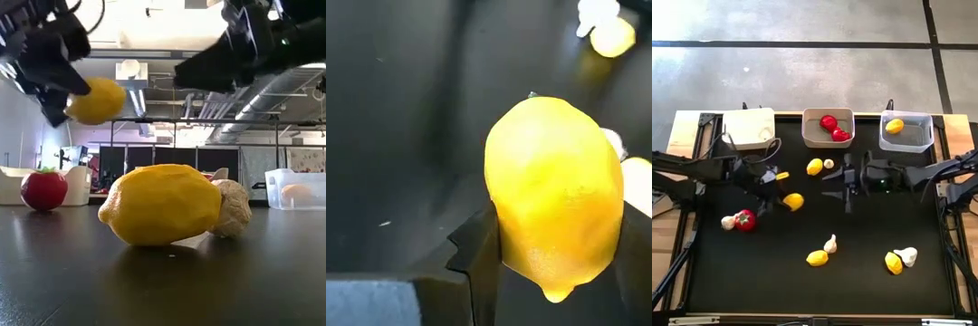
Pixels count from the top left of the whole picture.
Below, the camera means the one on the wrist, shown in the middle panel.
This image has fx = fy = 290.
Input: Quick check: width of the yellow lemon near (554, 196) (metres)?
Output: Somewhere near 0.041 metres.
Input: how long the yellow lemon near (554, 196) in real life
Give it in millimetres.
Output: Somewhere around 64 millimetres.
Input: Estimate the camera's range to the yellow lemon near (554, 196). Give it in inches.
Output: That's 3.4 inches.
